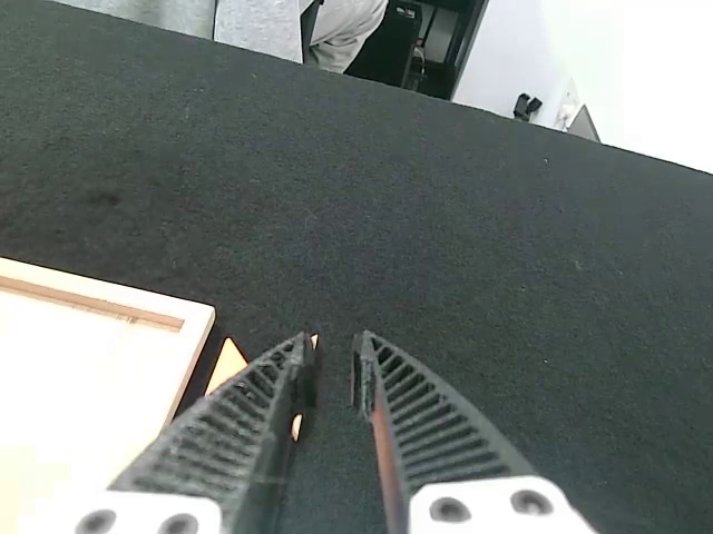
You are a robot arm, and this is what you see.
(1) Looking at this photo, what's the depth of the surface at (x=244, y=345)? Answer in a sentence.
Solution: The surface at (x=244, y=345) sits 8.8 inches from the camera.
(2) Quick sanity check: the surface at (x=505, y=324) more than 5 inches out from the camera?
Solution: Yes
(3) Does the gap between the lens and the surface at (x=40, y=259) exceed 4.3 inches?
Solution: Yes
